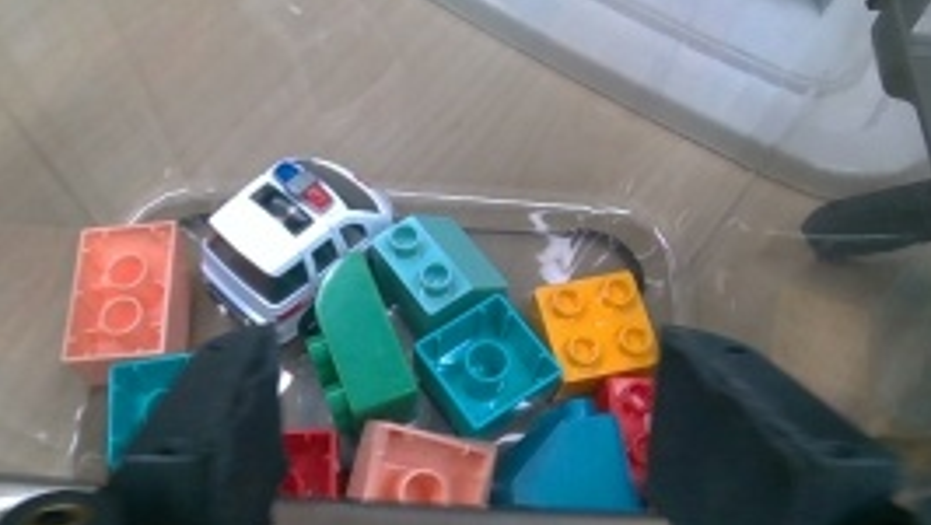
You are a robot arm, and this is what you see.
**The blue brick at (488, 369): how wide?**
Around 35 millimeters across.

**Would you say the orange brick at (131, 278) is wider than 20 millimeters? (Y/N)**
Y

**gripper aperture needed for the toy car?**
Somewhere near 34 millimeters.

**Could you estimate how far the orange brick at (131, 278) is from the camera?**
Its depth is about 240 millimeters.

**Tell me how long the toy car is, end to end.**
Best guess, 56 millimeters.

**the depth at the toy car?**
Around 224 millimeters.

